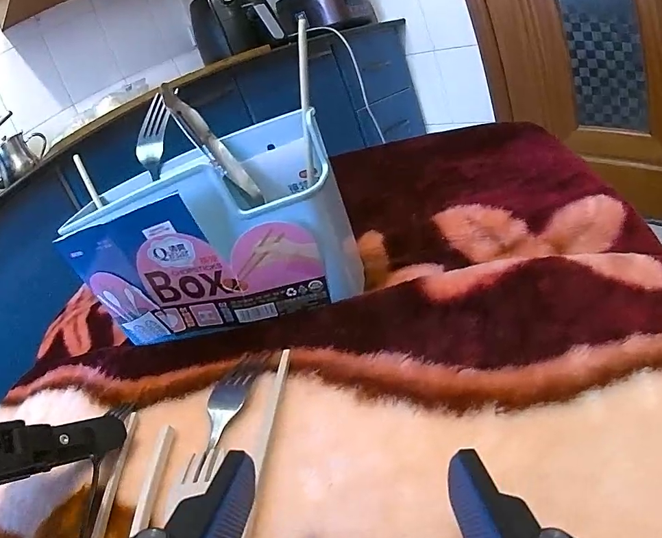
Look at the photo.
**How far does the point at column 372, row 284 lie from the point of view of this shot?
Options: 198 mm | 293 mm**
293 mm

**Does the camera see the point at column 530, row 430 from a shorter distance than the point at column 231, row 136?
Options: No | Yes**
Yes

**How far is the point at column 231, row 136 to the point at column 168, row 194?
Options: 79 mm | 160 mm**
79 mm

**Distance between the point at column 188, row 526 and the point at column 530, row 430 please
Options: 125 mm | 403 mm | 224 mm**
125 mm

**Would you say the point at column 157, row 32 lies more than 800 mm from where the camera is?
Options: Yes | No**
Yes

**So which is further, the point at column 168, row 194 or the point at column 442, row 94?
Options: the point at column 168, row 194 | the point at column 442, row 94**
the point at column 442, row 94

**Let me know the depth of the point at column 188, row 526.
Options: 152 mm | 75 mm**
75 mm

